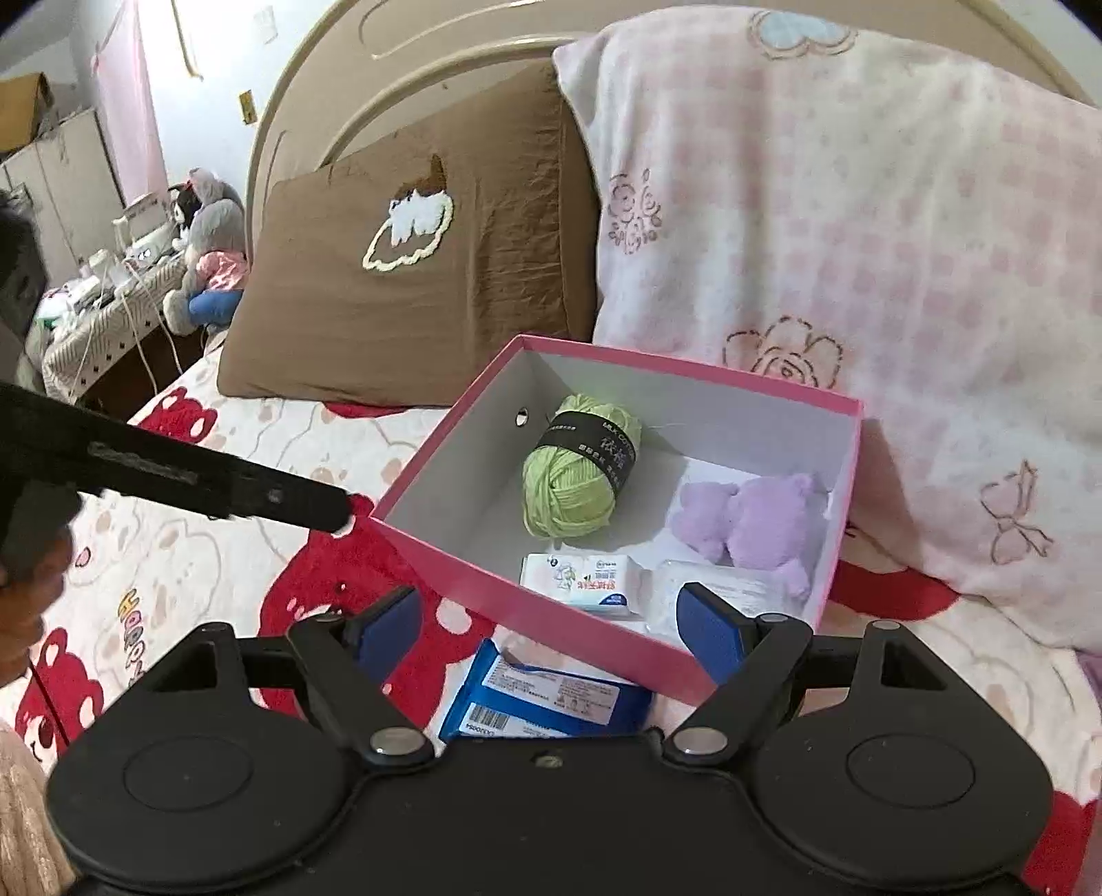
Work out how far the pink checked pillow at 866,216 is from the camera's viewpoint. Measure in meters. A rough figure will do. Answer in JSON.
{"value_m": 0.25}
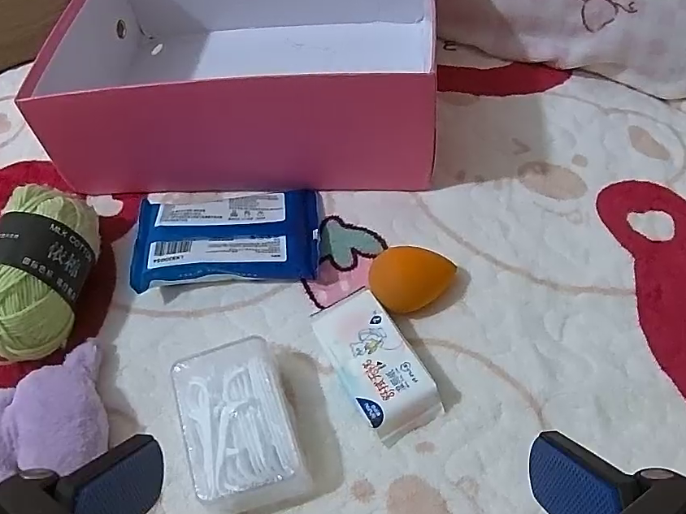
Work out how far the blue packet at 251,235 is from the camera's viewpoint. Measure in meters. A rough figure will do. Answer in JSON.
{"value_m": 0.39}
